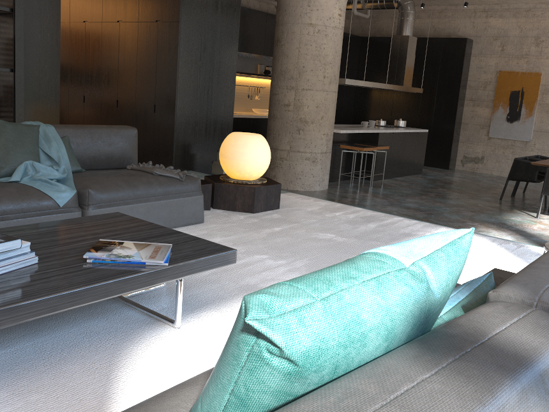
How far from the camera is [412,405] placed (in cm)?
71

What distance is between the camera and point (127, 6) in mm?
6906

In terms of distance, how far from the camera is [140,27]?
22.3ft

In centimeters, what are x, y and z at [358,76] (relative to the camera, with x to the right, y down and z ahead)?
(216, -334, 1450)

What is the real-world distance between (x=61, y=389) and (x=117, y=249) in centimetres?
66

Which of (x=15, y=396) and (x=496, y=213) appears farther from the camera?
(x=496, y=213)

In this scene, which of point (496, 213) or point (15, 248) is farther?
point (496, 213)

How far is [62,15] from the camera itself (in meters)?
7.78

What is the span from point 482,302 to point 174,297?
1.71 meters

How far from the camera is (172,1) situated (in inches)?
252

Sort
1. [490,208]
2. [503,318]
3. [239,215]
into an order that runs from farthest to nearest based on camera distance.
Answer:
1. [490,208]
2. [239,215]
3. [503,318]

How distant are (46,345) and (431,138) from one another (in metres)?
12.4

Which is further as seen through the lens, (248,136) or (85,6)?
(85,6)

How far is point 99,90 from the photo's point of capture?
7.43 m

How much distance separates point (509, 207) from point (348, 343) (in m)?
8.86

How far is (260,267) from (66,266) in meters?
1.40

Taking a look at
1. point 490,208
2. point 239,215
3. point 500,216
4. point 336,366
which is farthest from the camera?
point 490,208

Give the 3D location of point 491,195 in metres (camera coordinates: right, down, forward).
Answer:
(3.83, -0.18, 9.93)

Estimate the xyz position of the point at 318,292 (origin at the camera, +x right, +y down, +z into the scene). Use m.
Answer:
(0.07, 0.13, 0.83)

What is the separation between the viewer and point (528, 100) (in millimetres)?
12380

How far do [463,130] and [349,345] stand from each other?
13.5m

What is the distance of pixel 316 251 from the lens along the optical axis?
383 cm

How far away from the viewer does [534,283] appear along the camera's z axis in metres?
1.25
